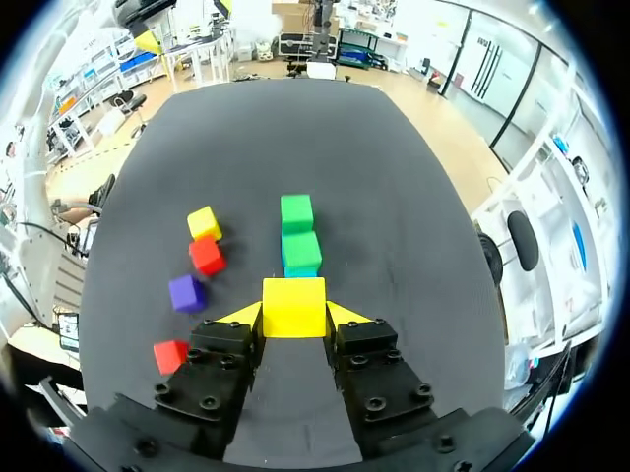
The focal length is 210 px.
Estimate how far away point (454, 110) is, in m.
2.449
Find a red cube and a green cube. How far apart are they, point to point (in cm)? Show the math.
Red cube: at (209, 261), depth ≈ 19.9 cm
Green cube: at (296, 210), depth ≈ 20.1 cm
Gap in the image plane ≈ 10.4 cm
Depth gap = 20.1 - 19.9 = 0.2 cm
Straight-line distance = √(gap in the image plane² + depth gap²) = √(10.4² + 0.2²) = 10.4 cm
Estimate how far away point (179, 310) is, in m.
0.174
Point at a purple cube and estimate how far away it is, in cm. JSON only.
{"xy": [187, 290], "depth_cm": 18.1}
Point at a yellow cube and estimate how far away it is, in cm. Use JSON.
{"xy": [293, 302], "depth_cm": 9.7}
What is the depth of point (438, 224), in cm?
28.0
